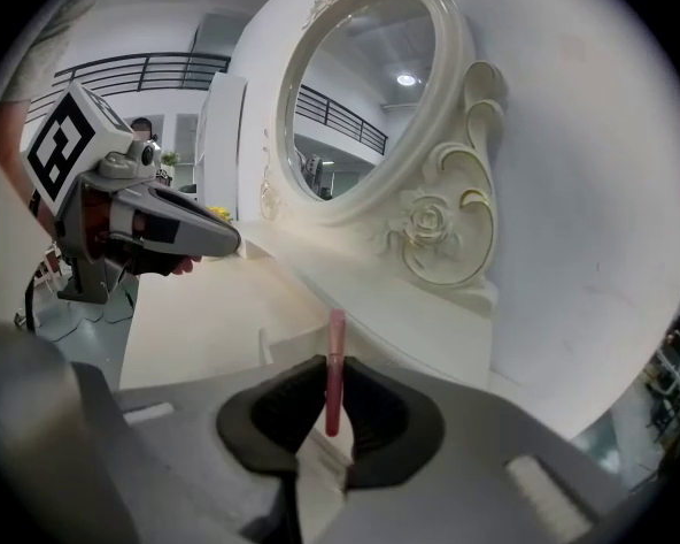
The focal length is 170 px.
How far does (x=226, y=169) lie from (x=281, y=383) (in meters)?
1.53

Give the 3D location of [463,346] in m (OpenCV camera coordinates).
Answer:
(0.124, 0.075, 0.146)

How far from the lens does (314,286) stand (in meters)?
0.22

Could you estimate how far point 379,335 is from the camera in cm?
15.1

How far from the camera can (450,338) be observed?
155mm

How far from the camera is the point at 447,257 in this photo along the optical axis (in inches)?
8.04

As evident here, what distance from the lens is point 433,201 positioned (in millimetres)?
196

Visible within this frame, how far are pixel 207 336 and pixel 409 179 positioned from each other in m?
0.37

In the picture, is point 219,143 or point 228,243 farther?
point 219,143

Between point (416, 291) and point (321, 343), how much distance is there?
151 mm

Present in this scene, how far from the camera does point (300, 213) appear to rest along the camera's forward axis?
16.20 inches

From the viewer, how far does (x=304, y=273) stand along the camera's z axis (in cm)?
24.7

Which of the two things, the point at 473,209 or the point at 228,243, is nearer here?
the point at 228,243

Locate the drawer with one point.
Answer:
[265, 344]

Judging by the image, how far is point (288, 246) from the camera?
35.7cm

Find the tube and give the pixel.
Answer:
(334, 361)

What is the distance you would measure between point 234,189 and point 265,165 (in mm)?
919

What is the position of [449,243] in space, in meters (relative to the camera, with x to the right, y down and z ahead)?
(0.138, -0.036, 0.197)

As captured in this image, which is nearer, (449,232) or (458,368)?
(458,368)
